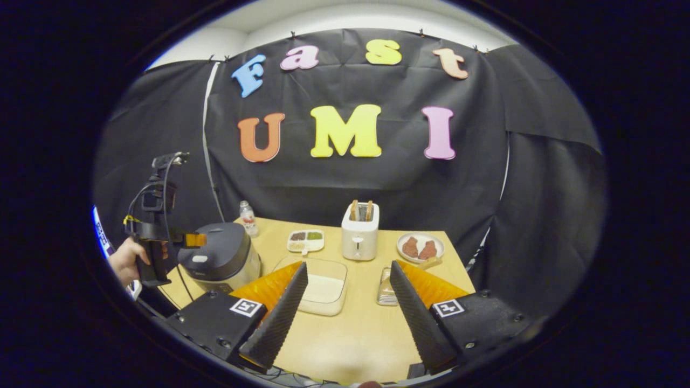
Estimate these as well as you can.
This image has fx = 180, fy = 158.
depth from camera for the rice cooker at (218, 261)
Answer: 31.1 cm from the camera.
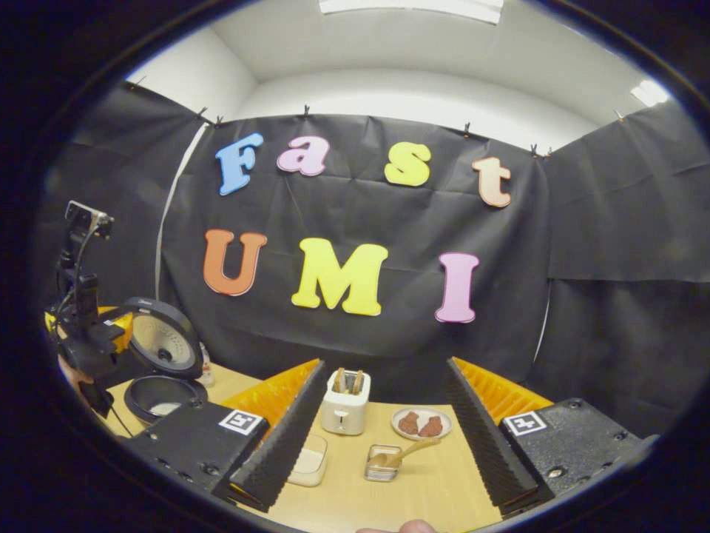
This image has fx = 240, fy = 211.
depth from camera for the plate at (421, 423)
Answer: 60.8 cm from the camera.
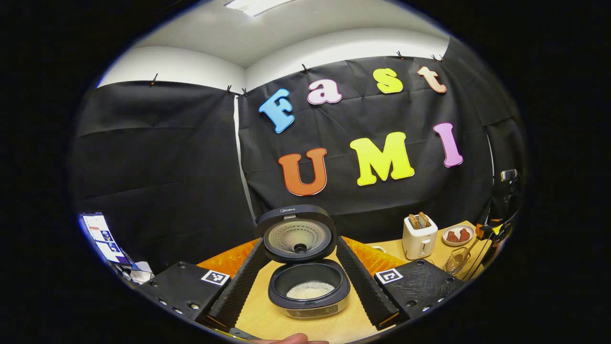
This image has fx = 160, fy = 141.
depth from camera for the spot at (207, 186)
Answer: 78.0 cm from the camera.
